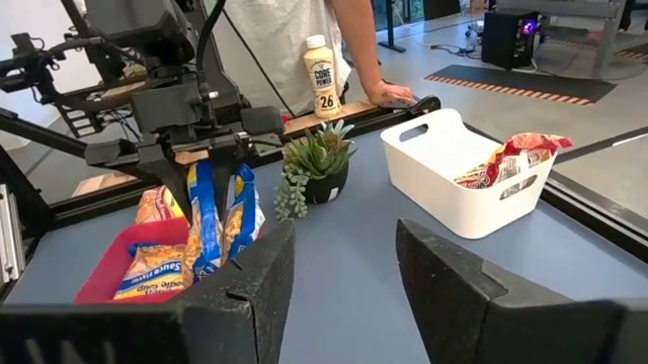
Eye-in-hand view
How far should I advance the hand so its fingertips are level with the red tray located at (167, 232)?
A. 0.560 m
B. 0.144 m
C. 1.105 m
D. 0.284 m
D
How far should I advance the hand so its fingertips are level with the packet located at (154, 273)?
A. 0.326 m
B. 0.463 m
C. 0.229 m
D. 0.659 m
C
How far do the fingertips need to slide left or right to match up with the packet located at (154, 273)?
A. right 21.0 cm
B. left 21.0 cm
B
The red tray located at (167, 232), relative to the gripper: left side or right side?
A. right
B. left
B
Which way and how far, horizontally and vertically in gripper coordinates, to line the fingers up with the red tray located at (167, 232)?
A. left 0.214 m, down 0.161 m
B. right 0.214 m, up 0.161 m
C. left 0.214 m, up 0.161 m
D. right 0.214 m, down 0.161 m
A
